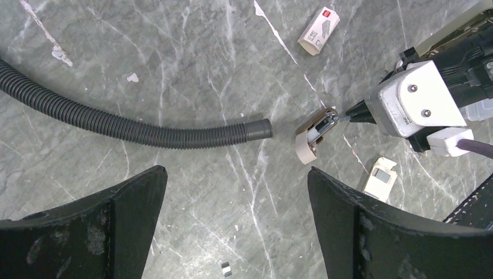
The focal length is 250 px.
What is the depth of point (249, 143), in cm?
32.4
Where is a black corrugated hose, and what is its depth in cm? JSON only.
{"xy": [79, 115], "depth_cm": 26.0}
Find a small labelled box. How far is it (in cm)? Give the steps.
Position in the image: (312, 40)
Endpoints: (309, 24), (328, 36)
Apparent size = √((328 − 309)² + (36 − 24)²) = 22 px
Physical size ≈ 3.0 cm
Distance from the camera = focal length × physical size / apparent size = 250 × 3.0 / 22 = 34.1 cm
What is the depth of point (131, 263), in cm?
10.5
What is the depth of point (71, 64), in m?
0.279
